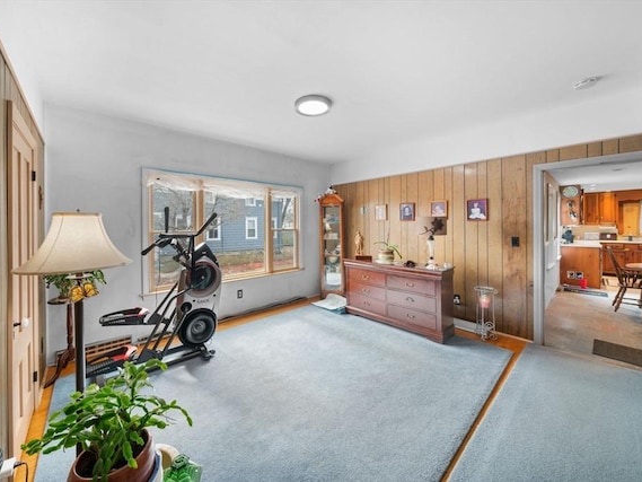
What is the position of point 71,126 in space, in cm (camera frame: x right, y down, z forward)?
(-253, -115, 282)

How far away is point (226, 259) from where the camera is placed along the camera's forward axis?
164 inches

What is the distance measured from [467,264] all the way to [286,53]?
10.8ft

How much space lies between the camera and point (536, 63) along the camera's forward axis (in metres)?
2.27

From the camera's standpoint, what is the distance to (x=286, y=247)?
4970 millimetres

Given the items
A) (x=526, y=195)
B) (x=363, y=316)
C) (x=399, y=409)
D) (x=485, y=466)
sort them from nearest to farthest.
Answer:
(x=485, y=466) < (x=399, y=409) < (x=526, y=195) < (x=363, y=316)

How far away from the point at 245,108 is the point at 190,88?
1.90 ft

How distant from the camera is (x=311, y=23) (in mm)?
1751

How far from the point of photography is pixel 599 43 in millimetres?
2042

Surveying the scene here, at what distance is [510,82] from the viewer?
2.56 m

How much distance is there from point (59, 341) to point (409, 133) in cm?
460

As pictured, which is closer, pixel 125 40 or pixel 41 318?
pixel 125 40

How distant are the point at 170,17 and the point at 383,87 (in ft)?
5.58

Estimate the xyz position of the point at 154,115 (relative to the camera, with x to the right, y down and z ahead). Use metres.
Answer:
(-1.81, -1.35, 3.05)

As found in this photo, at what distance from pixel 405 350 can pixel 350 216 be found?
2752mm

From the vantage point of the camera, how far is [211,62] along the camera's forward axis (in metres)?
2.13

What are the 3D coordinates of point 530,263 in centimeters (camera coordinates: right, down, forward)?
(237, 25, 339)

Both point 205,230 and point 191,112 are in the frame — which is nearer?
point 191,112

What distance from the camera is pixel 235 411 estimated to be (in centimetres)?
209

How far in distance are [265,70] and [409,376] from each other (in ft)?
9.27

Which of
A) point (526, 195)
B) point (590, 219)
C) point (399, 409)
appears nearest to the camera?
point (399, 409)

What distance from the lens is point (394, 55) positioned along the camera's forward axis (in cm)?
212
